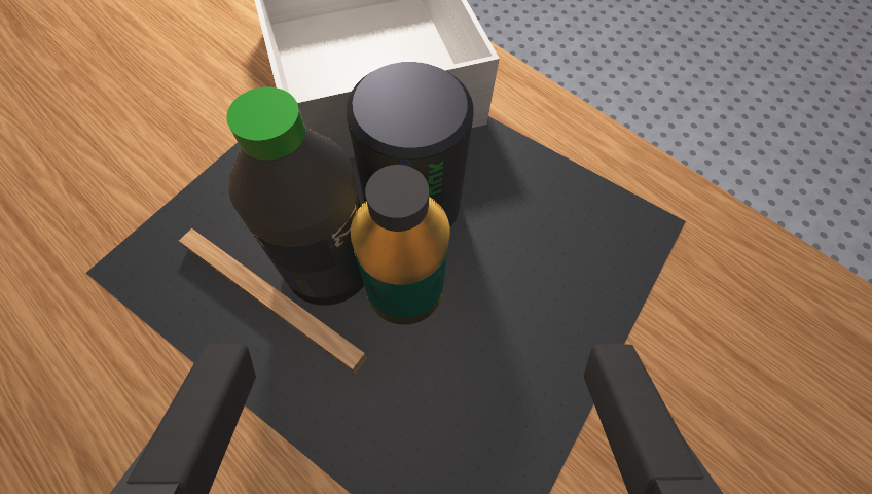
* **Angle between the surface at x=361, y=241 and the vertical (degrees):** 30
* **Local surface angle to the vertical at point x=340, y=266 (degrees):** 0
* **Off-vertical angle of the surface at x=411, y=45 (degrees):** 90
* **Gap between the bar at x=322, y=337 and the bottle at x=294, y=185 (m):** 0.006
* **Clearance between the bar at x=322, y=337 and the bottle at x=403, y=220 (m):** 0.028
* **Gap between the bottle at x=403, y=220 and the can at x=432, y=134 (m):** 0.007
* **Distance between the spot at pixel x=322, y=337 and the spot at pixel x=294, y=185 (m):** 0.120
